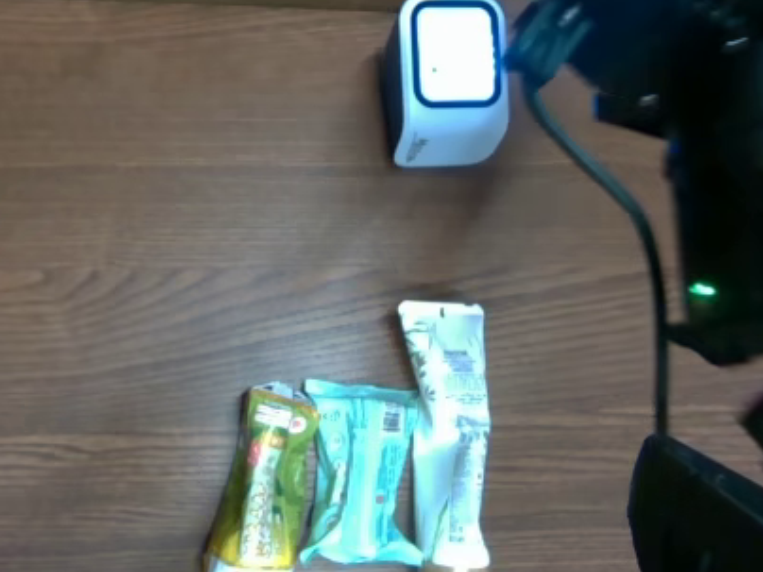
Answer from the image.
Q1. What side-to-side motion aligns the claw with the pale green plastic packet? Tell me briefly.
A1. Roughly 0.051 meters to the right.

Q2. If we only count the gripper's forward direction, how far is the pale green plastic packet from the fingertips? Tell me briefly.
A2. I'd say 0.277 meters.

